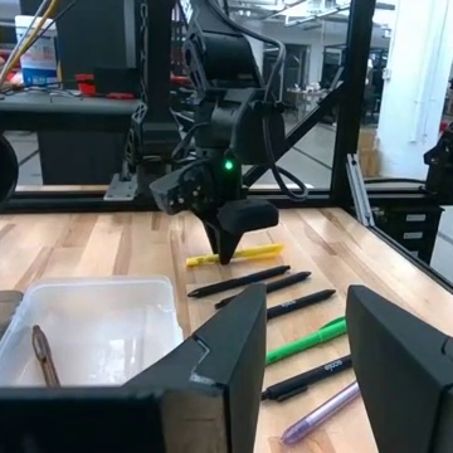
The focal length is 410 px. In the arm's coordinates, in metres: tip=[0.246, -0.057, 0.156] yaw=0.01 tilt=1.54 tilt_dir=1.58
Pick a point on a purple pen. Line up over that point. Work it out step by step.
Purple pen: at (321, 414)
Going straight down, the gripper lands: below the image
Offset right in the image ≈ 0.040 m
Offset up in the image ≈ 0.145 m
Image right, in the arm's axes = (cos(yaw), sin(yaw)) = (cos(0.01), sin(0.01)) = (1.000, 0.010)
Image up, in the arm's axes = (-sin(yaw), cos(yaw)) = (-0.010, 1.000)
Move = offset right × image right + offset up × image up = 0.040 × (1.000, 0.010) + 0.145 × (-0.010, 1.000) = (0.039, 0.145) m
Target = tip + move = (0.246, -0.057) + (0.039, 0.145) = (0.285, 0.088) m
Distance to move = √(0.039² + 0.145²) = 0.150 m
Lined up to begin with (within 0.02 m)? 0.150 ≥ 0.02, so no
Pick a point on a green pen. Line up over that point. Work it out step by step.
Green pen: at (335, 329)
Going straight down, the gripper lands: below the image
Offset right in the image ≈ 0.068 m
Offset up in the image ≈ 0.260 m
Image right, in the arm's axes = (cos(yaw), sin(yaw)) = (cos(0.01), sin(0.01)) = (1.000, 0.010)
Image up, in the arm's axes = (-sin(yaw), cos(yaw)) = (-0.010, 1.000)
Move = offset right × image right + offset up × image up = 0.068 × (1.000, 0.010) + 0.260 × (-0.010, 1.000) = (0.065, 0.261) m
Target = tip + move = (0.246, -0.057) + (0.065, 0.261) = (0.311, 0.204) m
Distance to move = √(0.065² + 0.261²) = 0.269 m
Lined up to begin with (within 0.02 m)? 0.269 ≥ 0.02, so no
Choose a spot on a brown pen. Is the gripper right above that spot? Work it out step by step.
Brown pen: at (42, 347)
Going straight down, the gripper lands: below the image
Offset right in the image ≈ -0.198 m
Offset up in the image ≈ 0.191 m
Image right, in the arm's axes = (cos(yaw), sin(yaw)) = (cos(0.01), sin(0.01)) = (1.000, 0.010)
Image up, in the arm's axes = (-sin(yaw), cos(yaw)) = (-0.010, 1.000)
Move = offset right × image right + offset up × image up = -0.198 × (1.000, 0.010) + 0.191 × (-0.010, 1.000) = (-0.200, 0.189) m
Target = tip + move = (0.246, -0.057) + (-0.200, 0.189) = (0.046, 0.132) m
Distance to move = √((-0.200)² + 0.189²) = 0.275 m
Lined up (within 0.02 m)? 0.275 ≥ 0.02, so no
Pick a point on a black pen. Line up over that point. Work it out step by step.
Black pen: at (290, 388)
Going straight down, the gripper lands: below the image
Offset right in the image ≈ 0.018 m
Offset up in the image ≈ 0.176 m
Image right, in the arm's axes = (cos(yaw), sin(yaw)) = (cos(0.01), sin(0.01)) = (1.000, 0.010)
Image up, in the arm's axes = (-sin(yaw), cos(yaw)) = (-0.010, 1.000)
Move = offset right × image right + offset up × image up = 0.018 × (1.000, 0.010) + 0.176 × (-0.010, 1.000) = (0.016, 0.176) m
Target = tip + move = (0.246, -0.057) + (0.016, 0.176) = (0.262, 0.119) m
Distance to move = √(0.016² + 0.176²) = 0.177 m
Lined up to begin with (within 0.02 m)? 0.177 ≥ 0.02, so no
